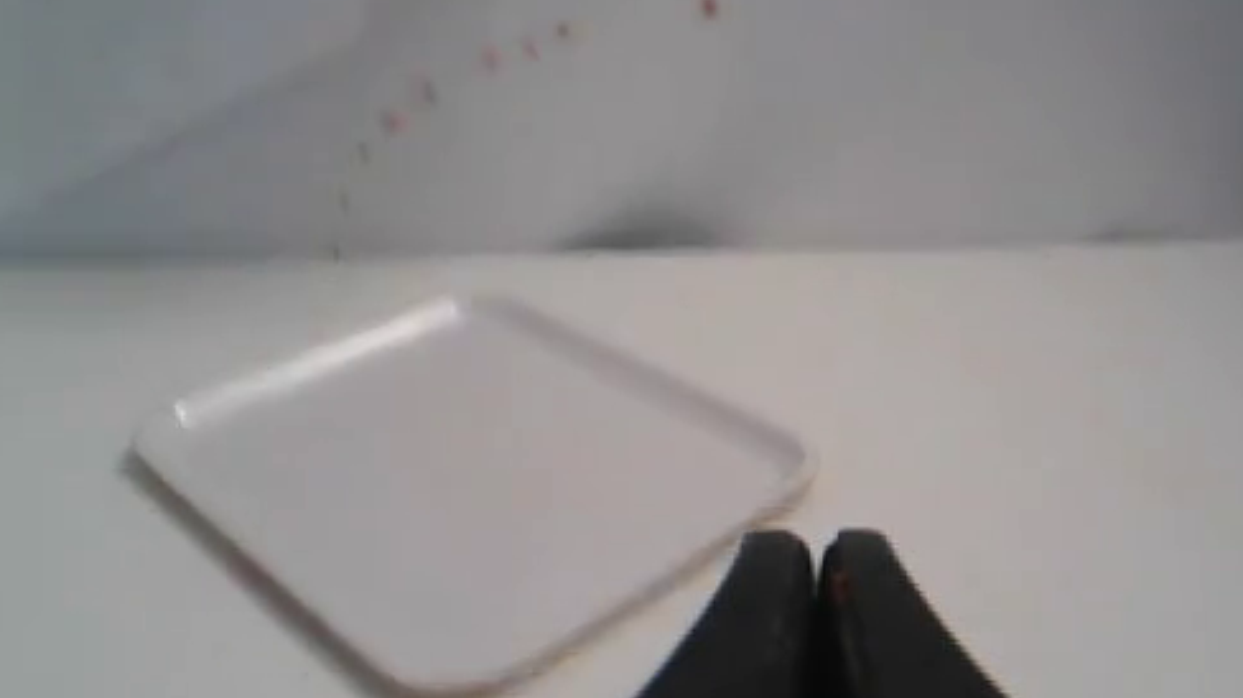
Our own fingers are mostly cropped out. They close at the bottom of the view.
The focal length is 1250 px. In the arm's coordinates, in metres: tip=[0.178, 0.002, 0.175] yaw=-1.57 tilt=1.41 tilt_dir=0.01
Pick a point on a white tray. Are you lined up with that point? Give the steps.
White tray: pixel (467, 477)
Spot straight below the gripper: below the image
Error right in the image ≈ -0.143 m
Error up in the image ≈ 0.353 m
Image right, in the arm's axes = (cos(yaw), sin(yaw)) = (cos(-1.57), sin(-1.57)) = (0.001, -1.000)
Image up, in the arm's axes = (-sin(yaw), cos(yaw)) = (1.000, 0.001)
Move = error right · image right + error up · image up = -0.143 · (0.001, -1.000) + 0.353 · (1.000, 0.001) = (0.353, 0.143) m
New position = tip + move = (0.178, 0.002) + (0.353, 0.143) = (0.531, 0.145) m
Distance to move = √(0.353² + 0.143²) = 0.381 m
Lined up (within 0.02 m)? 0.381 ≥ 0.02, so no
